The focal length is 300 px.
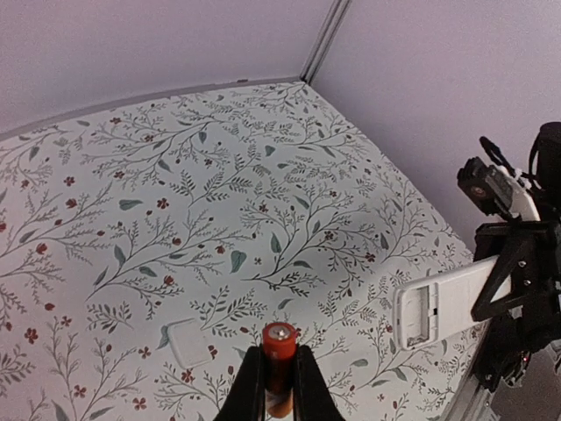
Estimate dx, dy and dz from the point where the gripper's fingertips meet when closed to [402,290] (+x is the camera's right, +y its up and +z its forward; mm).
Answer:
(88, -7, 101)

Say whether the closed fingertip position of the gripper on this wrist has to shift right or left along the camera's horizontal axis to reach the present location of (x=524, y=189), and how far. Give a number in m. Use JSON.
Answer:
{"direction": "right", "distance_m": 0.217}

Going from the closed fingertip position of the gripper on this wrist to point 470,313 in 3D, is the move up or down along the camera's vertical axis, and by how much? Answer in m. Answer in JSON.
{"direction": "down", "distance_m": 0.036}

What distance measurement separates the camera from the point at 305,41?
69.6cm

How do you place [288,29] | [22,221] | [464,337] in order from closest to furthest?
1. [22,221]
2. [464,337]
3. [288,29]

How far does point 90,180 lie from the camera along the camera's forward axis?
1.173 ft

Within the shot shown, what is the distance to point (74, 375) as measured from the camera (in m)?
0.216

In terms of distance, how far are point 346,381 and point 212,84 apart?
612mm

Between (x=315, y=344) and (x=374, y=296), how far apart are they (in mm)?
125

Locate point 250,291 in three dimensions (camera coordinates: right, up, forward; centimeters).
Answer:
(-3.3, -10.2, 34.6)

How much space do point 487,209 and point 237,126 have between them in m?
0.429

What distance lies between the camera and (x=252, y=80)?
2.249ft

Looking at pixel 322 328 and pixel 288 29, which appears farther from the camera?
pixel 288 29

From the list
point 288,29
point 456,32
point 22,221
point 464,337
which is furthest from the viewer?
point 288,29

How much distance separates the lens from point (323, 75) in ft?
2.547

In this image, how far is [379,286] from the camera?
41.6cm

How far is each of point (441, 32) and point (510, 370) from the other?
683 mm

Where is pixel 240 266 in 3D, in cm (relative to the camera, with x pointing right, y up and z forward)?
(-4.6, -7.5, 36.3)

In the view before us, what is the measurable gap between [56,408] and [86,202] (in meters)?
0.253

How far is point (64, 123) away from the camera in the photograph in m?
0.399

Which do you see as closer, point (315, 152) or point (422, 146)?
point (315, 152)

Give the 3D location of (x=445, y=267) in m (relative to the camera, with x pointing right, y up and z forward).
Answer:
(0.315, -0.117, 0.494)

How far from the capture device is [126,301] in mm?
286

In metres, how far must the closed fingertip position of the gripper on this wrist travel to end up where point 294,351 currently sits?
0.013

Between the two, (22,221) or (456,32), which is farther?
(456,32)

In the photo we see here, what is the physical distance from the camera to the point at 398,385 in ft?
1.063

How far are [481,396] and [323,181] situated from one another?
468 mm
